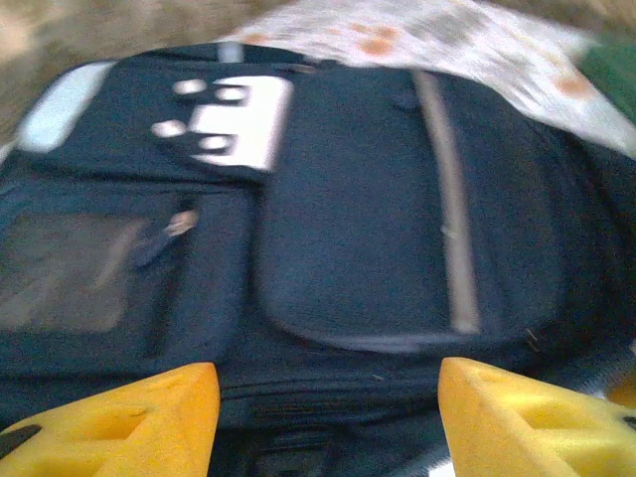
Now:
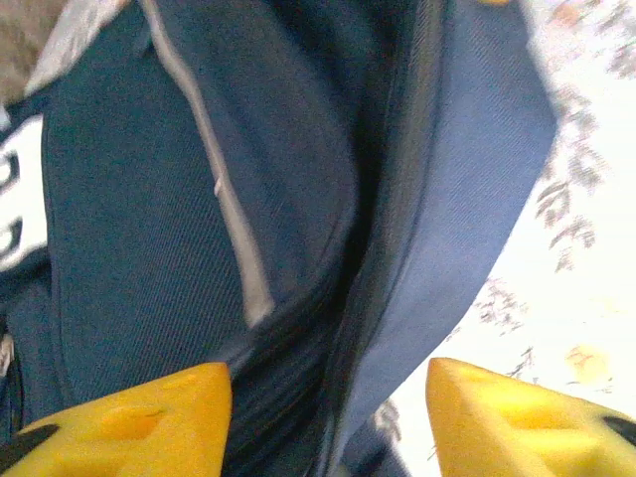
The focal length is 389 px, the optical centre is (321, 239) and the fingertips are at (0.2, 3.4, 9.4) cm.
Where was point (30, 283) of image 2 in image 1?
[234, 186]
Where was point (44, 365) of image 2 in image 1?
[228, 246]
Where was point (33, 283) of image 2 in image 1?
[238, 188]
